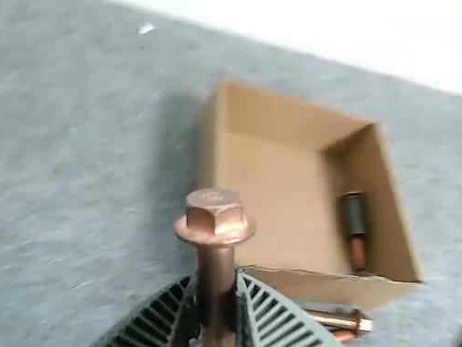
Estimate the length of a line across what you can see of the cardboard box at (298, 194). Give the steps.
Actual size ≈ 17.1 cm
Edge pixels: (270, 91), (329, 302)
Apparent size = sqrt((329 - 270)^2 + (302 - 91)^2) = 219 px
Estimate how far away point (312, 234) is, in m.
0.338
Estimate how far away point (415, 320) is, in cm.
32.7
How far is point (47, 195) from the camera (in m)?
0.285
